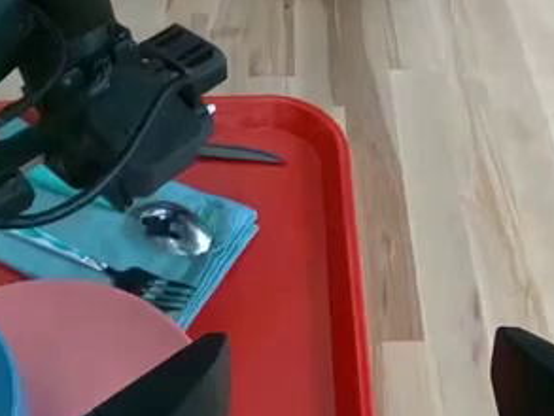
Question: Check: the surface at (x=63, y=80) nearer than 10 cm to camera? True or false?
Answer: False.

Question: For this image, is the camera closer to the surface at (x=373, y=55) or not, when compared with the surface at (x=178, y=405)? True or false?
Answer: False.

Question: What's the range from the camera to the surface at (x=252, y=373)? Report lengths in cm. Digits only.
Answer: 40.2

